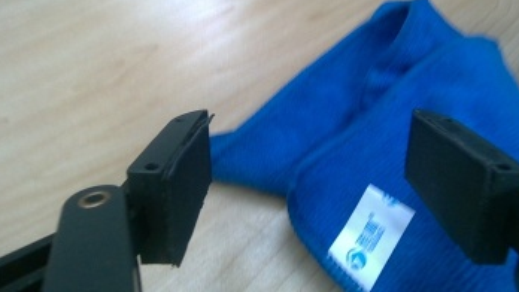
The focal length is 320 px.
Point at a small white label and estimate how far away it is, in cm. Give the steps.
Pixel: (363, 246)
Edges: (348, 272), (393, 199)
Apparent size = √((393 - 348)² + (272 - 199)²) = 86 px
Real size ≈ 3.7 cm
Depth = focal length × real size / apparent size = 320 × 3.7 / 86 = 13.8 cm
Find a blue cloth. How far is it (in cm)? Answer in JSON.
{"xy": [316, 146], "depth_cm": 16.4}
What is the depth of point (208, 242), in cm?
15.0
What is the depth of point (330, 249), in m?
0.14
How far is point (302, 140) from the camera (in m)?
0.17
